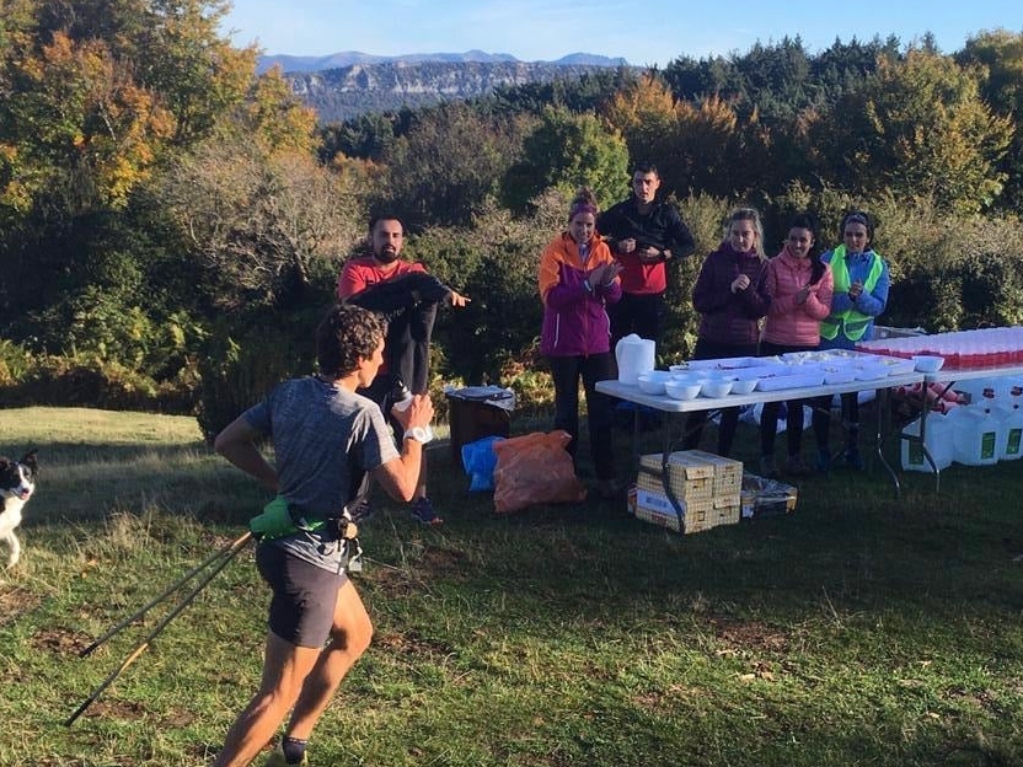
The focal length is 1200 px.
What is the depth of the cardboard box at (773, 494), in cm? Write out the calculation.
Opposite edges: (740, 496), (798, 496)
Physical span ~ 37.7 cm
Apparent span = 798 - 740 = 58 px
Depth = focal length * physical span / apparent span = 1200 * 37.7 / 58 = 780.0 cm
